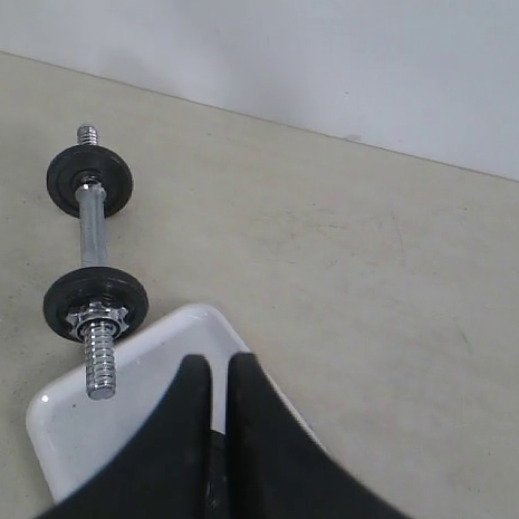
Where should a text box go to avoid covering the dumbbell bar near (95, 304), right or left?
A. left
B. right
B. right
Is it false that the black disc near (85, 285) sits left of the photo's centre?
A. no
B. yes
A. no
